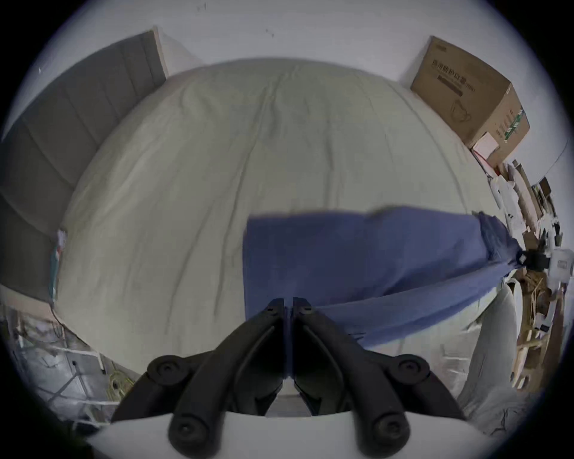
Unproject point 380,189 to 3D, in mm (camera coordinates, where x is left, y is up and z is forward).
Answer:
(-143, 63, 232)

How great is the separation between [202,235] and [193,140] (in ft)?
0.660

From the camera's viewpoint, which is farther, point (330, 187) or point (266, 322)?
point (330, 187)

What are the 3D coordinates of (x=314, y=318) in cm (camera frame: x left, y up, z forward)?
(-1.3, -4.5, 7.8)

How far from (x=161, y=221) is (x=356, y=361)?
0.810ft

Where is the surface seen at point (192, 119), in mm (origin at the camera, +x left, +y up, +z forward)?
(213, 248, 288)

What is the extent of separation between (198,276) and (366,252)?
0.192 meters

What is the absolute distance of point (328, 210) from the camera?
0.208 meters

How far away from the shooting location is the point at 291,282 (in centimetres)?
16.9

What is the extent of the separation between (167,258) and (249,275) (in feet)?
0.343

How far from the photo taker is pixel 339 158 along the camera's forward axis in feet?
0.826

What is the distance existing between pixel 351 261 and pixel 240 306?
0.423ft

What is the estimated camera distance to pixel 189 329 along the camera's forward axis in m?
0.141

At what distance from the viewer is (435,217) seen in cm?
22.4

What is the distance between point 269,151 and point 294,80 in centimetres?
39.1

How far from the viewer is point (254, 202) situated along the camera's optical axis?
20.7 cm

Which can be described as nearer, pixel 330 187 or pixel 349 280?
pixel 349 280

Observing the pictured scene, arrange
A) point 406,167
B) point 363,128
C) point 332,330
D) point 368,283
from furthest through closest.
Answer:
point 363,128, point 406,167, point 368,283, point 332,330

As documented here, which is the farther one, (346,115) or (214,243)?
(346,115)

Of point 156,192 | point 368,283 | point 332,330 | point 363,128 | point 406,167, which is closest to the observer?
point 332,330

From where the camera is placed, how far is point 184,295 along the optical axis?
6.10 inches

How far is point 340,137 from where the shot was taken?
0.910 ft

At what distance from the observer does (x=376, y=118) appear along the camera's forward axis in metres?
0.334
